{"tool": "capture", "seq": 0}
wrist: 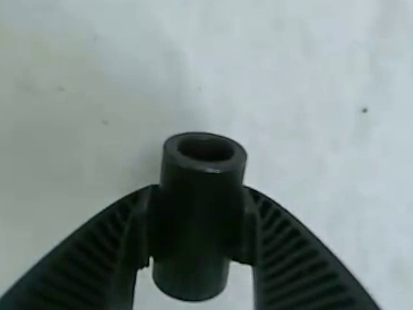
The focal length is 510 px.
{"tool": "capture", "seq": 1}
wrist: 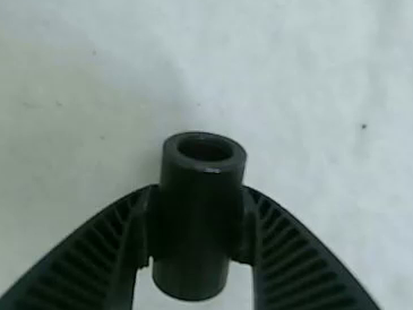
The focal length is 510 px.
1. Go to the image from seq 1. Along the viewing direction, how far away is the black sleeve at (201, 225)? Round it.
12 cm
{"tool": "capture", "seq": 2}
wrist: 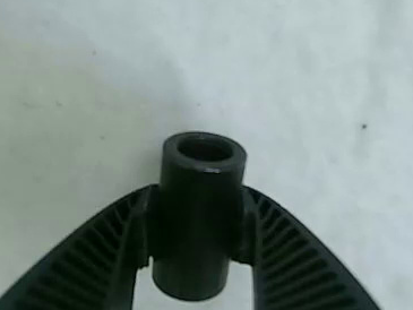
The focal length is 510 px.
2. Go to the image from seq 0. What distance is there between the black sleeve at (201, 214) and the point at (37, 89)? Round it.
5 cm
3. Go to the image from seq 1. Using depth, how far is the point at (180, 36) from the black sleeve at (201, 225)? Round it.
4 cm
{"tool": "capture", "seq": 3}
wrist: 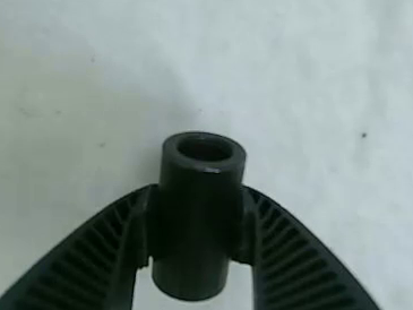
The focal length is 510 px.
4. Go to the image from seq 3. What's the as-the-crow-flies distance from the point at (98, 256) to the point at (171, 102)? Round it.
4 cm
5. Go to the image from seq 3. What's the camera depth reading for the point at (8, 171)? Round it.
14 cm
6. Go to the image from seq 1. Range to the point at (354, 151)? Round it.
13 cm
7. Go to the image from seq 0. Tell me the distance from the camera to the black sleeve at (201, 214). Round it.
11 cm
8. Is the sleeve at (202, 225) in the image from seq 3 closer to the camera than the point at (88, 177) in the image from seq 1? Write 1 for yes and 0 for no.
1
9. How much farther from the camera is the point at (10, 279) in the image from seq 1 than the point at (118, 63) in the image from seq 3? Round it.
3 cm
